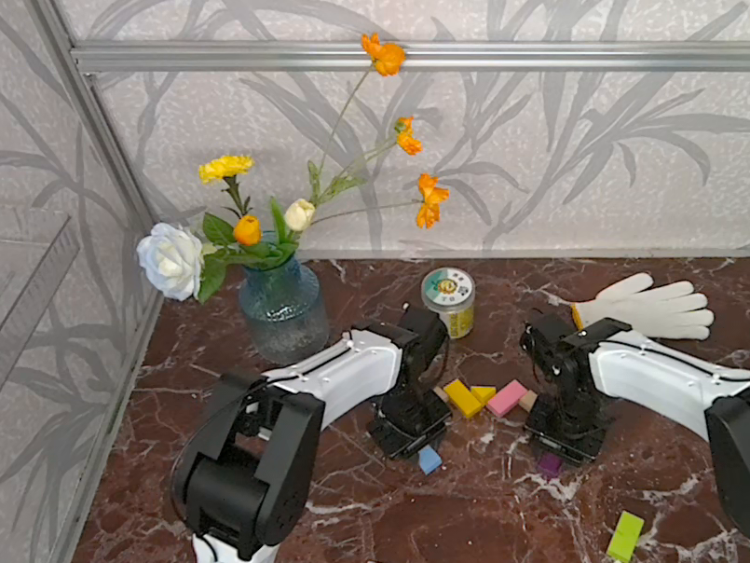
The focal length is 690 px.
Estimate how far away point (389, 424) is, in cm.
81.5
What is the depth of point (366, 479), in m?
0.960
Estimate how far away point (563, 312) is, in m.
1.153
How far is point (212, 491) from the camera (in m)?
0.558
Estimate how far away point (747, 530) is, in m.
0.583
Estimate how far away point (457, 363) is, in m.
1.089
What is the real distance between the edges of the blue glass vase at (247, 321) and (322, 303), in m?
0.112
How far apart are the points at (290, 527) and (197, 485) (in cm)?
8.3
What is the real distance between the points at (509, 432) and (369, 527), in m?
0.241
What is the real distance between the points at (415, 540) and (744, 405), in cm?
48.9
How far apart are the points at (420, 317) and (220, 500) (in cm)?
37.1
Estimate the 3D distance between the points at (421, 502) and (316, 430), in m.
0.423
